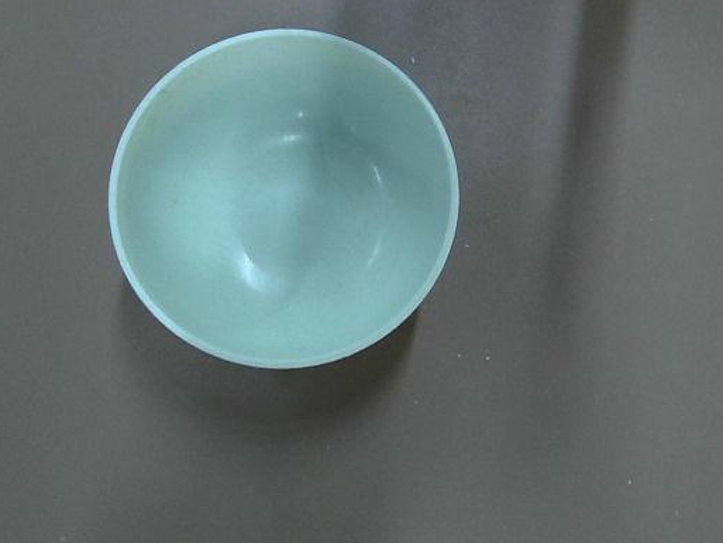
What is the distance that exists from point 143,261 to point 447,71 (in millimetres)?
172

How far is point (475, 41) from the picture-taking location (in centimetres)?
32.2

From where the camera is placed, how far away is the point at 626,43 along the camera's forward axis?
32.4 cm

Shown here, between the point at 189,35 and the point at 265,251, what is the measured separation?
0.116 metres

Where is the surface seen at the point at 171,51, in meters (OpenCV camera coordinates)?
(-0.093, -0.108, 0.319)

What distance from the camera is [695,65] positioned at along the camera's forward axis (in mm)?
322

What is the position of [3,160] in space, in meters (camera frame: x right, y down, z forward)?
(-0.169, -0.053, 0.309)

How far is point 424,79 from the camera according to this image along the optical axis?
0.319 meters

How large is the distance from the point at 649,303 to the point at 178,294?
0.212 metres

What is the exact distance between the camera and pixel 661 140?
1.037 ft

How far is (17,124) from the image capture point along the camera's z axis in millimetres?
311

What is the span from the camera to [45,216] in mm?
305

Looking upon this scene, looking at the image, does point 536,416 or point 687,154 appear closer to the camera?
point 536,416

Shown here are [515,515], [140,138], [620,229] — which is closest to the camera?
[140,138]

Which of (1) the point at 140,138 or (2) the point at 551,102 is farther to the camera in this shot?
(2) the point at 551,102

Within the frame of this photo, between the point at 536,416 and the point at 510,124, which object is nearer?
the point at 536,416

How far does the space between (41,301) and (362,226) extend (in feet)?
0.493

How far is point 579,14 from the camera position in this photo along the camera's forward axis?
32.5 cm

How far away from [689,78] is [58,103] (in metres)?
0.310

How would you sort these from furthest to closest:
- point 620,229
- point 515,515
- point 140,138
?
point 620,229, point 515,515, point 140,138

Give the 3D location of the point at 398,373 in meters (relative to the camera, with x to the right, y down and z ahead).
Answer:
(0.017, 0.046, 0.297)

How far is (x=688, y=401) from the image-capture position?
0.297m

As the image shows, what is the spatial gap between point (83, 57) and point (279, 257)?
0.140 metres
